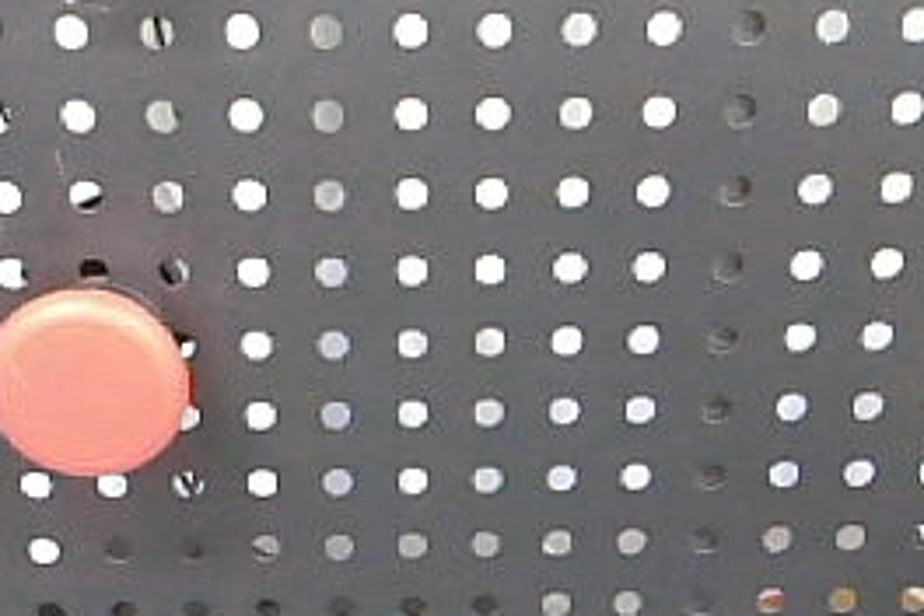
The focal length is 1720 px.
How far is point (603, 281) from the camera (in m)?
0.344
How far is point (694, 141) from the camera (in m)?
0.332
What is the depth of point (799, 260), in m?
0.343
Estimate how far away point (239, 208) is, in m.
0.338
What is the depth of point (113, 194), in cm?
33.5
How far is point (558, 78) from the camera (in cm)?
32.6
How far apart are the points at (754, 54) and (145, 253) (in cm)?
12.4
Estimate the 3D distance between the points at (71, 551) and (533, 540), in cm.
9.9
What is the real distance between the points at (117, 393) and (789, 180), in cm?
13.7
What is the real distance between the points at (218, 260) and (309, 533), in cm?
6.4
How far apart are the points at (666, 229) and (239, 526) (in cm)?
10.9
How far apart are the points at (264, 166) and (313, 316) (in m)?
0.032
